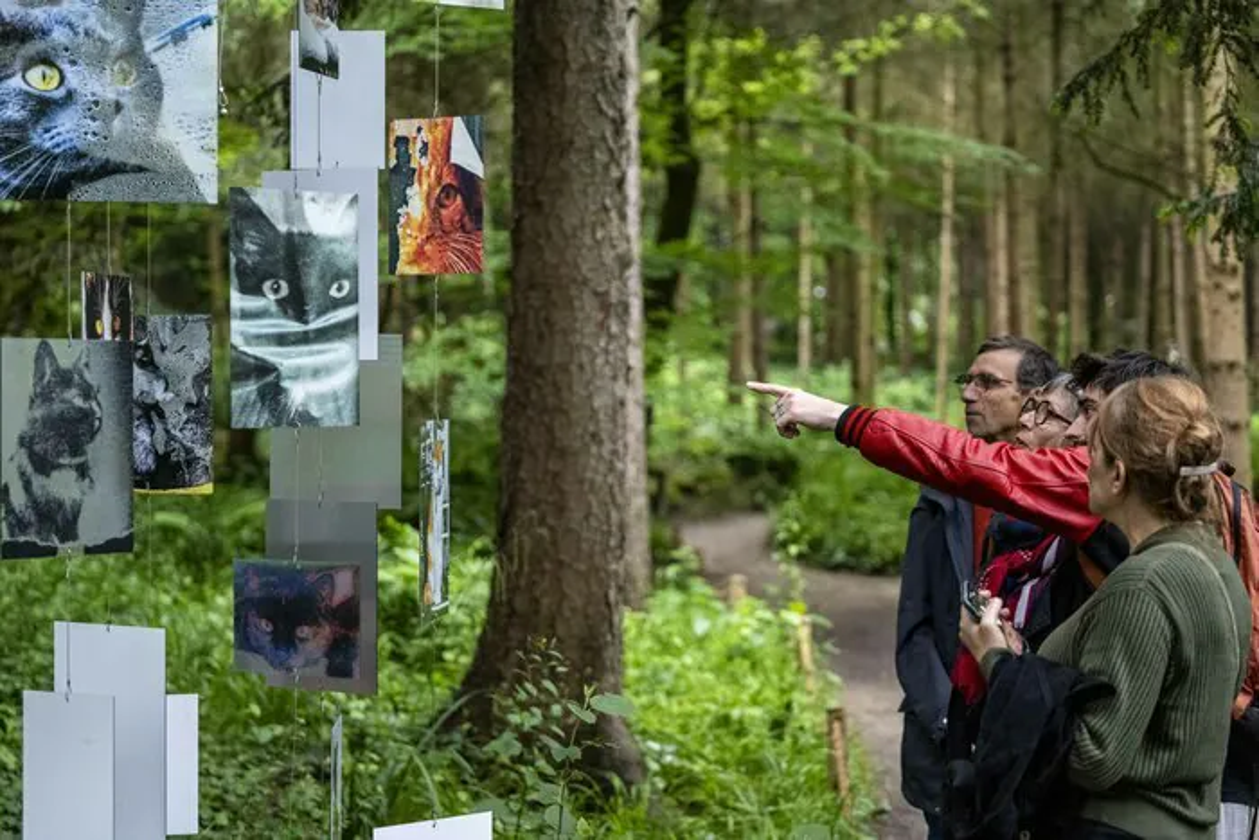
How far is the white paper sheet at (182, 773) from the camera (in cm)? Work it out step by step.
Endpoints: (182, 694), (181, 835)
Physical size ≈ 36.1 cm
Size in pixels = √((182 - 181)² + (835 - 694)²) = 141 px
Focal length ≈ 1400 px
Depth = focal length × physical size / size in pixels = 1400 × 36.1 / 141 = 358.4 cm
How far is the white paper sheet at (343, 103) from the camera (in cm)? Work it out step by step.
Endpoints: (341, 31), (341, 168)
Physical size ≈ 34.9 cm
Size in pixels = 168 - 31 = 137 px
Depth = focal length × physical size / size in pixels = 1400 × 34.9 / 137 = 356.6 cm
